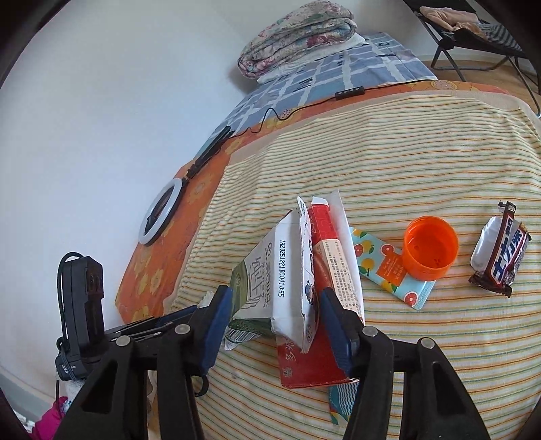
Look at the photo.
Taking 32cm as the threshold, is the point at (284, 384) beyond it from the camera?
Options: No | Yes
No
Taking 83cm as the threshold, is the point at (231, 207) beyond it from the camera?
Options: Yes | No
No
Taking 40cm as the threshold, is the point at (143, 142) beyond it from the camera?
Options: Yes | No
Yes
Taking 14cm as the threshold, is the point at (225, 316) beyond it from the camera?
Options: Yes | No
No
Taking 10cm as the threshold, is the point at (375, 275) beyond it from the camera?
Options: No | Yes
Yes
